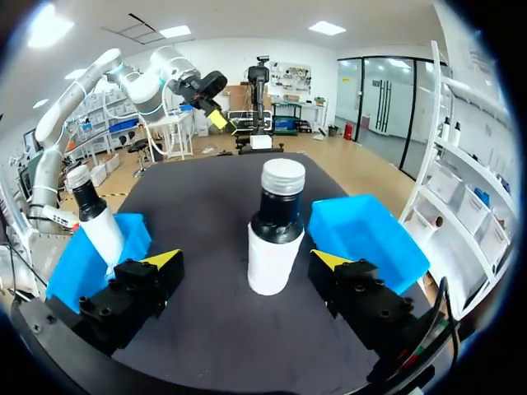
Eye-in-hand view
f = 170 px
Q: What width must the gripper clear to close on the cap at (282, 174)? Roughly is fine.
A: Just about 0.04 m.
